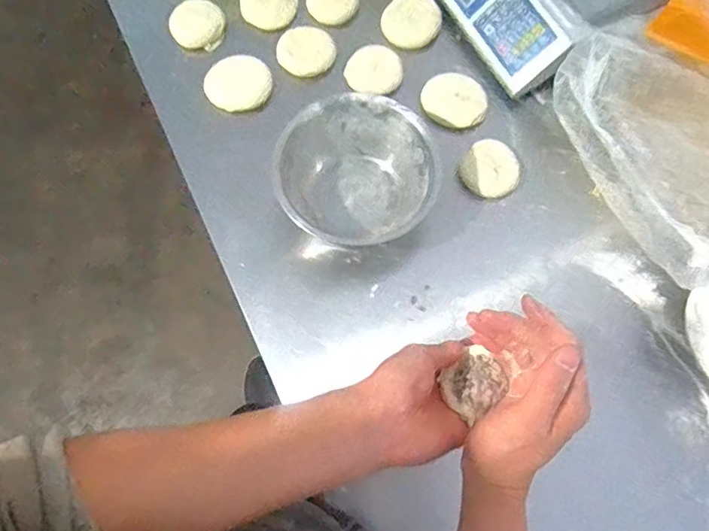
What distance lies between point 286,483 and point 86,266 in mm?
1534

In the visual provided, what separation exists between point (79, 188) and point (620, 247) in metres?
1.65

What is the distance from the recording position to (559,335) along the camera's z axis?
398 millimetres

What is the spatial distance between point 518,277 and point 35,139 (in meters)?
1.77

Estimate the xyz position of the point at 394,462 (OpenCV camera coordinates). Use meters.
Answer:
(0.029, 0.147, 0.405)

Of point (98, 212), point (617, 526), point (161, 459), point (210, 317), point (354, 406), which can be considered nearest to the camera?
point (161, 459)

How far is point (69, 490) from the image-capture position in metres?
0.33

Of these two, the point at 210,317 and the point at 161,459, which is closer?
the point at 161,459

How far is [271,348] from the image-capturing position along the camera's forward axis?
706 millimetres

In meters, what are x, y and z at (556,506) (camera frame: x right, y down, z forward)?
(0.249, 0.297, 0.672)

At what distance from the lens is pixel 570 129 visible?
0.74 m

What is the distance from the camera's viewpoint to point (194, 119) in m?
0.79

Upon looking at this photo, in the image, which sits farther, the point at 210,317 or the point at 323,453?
the point at 210,317

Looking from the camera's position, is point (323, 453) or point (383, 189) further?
point (383, 189)

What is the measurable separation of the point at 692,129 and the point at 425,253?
375 mm

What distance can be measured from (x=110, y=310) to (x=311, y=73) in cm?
112.6

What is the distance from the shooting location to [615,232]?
74.7cm

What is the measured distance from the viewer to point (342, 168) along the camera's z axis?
2.511 ft

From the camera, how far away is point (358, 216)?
2.424ft

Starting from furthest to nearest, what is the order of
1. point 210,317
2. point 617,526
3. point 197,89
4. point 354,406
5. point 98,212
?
point 98,212 > point 210,317 > point 197,89 > point 617,526 > point 354,406

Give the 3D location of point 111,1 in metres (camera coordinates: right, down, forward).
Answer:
(-0.387, -0.421, 0.869)

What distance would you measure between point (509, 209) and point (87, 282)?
138.8cm

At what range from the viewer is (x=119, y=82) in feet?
5.99
